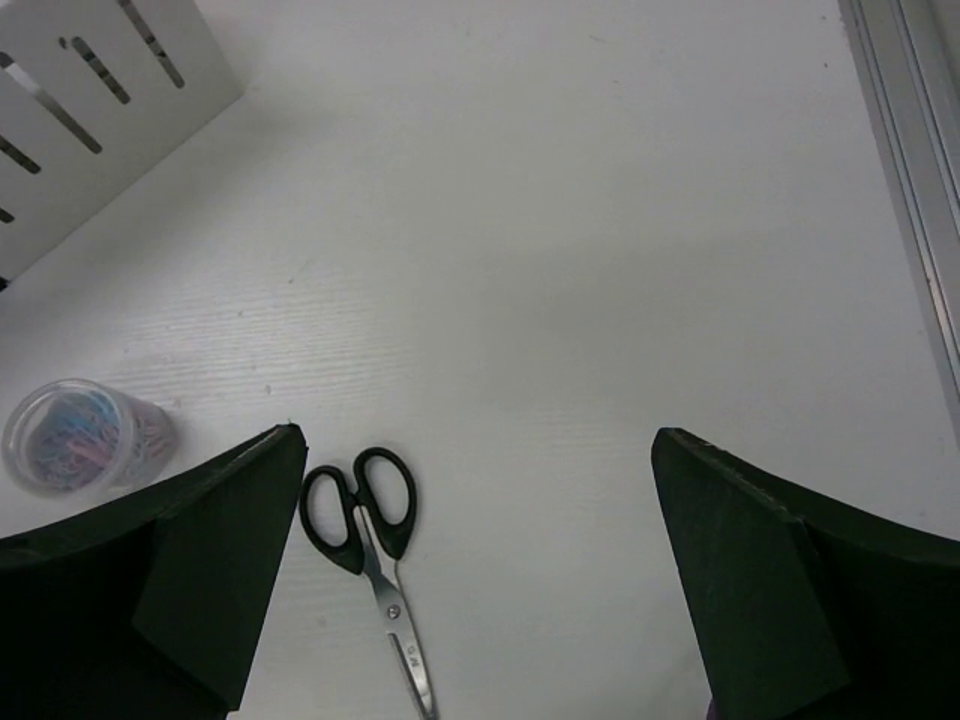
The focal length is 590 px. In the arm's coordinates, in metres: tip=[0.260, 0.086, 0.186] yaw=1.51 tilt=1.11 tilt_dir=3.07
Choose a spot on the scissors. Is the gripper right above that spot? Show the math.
Scissors: pixel (368, 548)
Spot straight below the gripper: (476, 478)
Offset right in the image ≈ -0.058 m
Offset up in the image ≈ -0.037 m
Image right, in the arm's axes = (cos(yaw), sin(yaw)) = (cos(1.51), sin(1.51)) = (0.061, 0.998)
Image up, in the arm's axes = (-sin(yaw), cos(yaw)) = (-0.998, 0.061)
Move = offset right · image right + offset up · image up = -0.058 · (0.061, 0.998) + (-0.037) · (-0.998, 0.061) = (0.033, -0.060) m
Target = tip + move = (0.260, 0.086) + (0.033, -0.060) = (0.293, 0.026) m
Distance to move = √(0.033² + (-0.060)²) = 0.068 m
Lined up (within 0.02 m)? 0.068 ≥ 0.02, so no
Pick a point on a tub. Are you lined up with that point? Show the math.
Tub: pixel (83, 435)
Spot straight below the gripper: (476, 478)
Offset right in the image ≈ -0.198 m
Offset up in the image ≈ 0.019 m
Image right, in the arm's axes = (cos(yaw), sin(yaw)) = (cos(1.51), sin(1.51)) = (0.061, 0.998)
Image up, in the arm's axes = (-sin(yaw), cos(yaw)) = (-0.998, 0.061)
Move = offset right · image right + offset up · image up = -0.198 · (0.061, 0.998) + 0.019 · (-0.998, 0.061) = (-0.031, -0.196) m
Target = tip + move = (0.260, 0.086) + (-0.031, -0.196) = (0.229, -0.110) m
Distance to move = √((-0.031)² + (-0.196)²) = 0.198 m
Lined up (within 0.02 m)? 0.198 ≥ 0.02, so no
